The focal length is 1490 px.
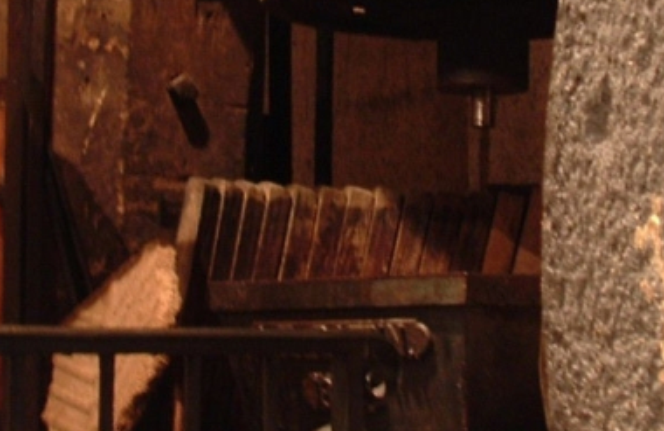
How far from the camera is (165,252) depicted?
395 centimetres

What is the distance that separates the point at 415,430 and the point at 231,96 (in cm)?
157

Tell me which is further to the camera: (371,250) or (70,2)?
(70,2)

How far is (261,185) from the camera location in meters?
3.81

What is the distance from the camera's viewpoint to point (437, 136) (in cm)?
561

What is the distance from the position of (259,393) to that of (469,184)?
1.90 m

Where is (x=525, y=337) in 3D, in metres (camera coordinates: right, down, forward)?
(0.40, 0.26, 3.10)

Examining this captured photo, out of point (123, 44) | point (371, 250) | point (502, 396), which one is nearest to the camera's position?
point (502, 396)

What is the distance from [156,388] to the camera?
380cm

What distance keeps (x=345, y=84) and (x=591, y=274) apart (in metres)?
5.00

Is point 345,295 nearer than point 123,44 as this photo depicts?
Yes

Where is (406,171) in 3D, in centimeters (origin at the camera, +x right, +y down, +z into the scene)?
(29, -17, 571)

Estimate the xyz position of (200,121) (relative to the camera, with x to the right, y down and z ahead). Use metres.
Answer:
(-0.38, -0.27, 4.35)

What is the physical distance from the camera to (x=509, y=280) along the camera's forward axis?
9.98 ft

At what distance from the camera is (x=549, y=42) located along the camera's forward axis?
4869 mm

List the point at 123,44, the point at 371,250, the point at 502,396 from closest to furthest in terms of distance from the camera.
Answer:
1. the point at 502,396
2. the point at 371,250
3. the point at 123,44

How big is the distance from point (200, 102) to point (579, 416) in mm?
3347

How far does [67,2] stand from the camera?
14.3 ft

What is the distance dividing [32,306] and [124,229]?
1.14 ft

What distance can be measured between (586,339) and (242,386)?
8.91 ft

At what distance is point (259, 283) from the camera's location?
346 centimetres

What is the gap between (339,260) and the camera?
3653 mm

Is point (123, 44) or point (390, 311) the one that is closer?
point (390, 311)
